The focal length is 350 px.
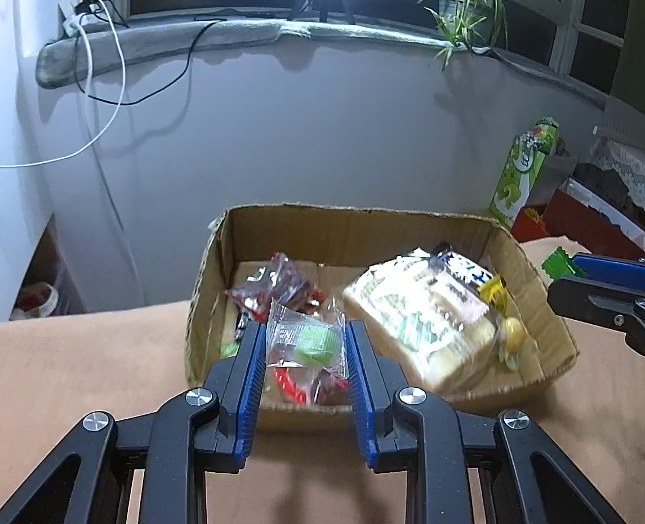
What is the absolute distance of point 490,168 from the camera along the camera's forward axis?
84.2cm

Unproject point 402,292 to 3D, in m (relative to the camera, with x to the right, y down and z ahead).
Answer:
(0.060, 0.023, 0.256)

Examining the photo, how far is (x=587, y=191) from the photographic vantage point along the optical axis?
0.74 m

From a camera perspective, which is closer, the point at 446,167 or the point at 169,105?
the point at 169,105

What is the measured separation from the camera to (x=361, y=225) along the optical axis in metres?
0.30

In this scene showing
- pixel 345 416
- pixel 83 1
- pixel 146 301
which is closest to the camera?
pixel 345 416

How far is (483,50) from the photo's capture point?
1.963ft

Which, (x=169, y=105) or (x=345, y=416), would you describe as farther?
(x=169, y=105)

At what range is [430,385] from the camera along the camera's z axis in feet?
0.67

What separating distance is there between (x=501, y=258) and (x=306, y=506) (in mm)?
266

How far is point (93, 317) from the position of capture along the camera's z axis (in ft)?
0.80

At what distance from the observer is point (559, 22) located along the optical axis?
1297mm

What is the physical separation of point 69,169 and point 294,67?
1.502ft

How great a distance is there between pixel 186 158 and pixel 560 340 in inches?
24.27

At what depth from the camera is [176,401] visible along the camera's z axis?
76 millimetres

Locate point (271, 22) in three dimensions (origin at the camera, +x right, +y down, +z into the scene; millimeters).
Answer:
(-79, -392, 466)

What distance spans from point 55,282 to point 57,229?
0.372ft

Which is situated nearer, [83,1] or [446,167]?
[83,1]

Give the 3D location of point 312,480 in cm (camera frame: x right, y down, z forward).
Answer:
(-0.5, 13.5, 18.3)

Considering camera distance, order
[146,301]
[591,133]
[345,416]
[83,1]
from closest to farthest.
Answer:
[345,416], [83,1], [146,301], [591,133]

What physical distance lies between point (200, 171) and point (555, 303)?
0.61 meters

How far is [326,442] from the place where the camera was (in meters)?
0.20

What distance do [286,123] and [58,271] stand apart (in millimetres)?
580
